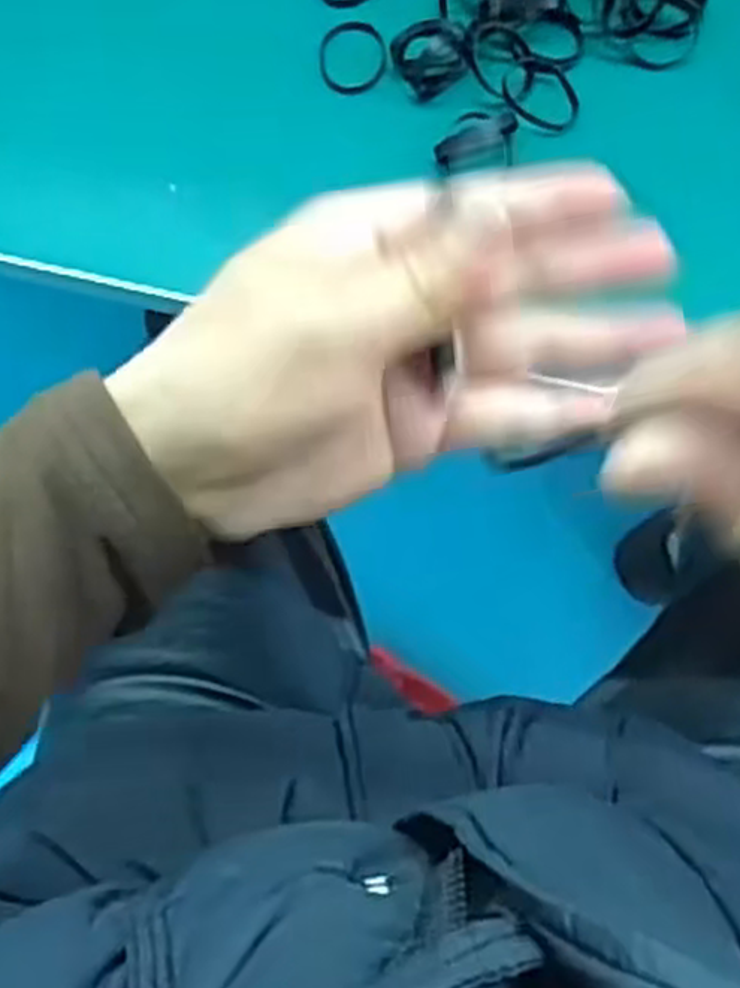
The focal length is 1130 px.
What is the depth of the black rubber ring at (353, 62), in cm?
40.4
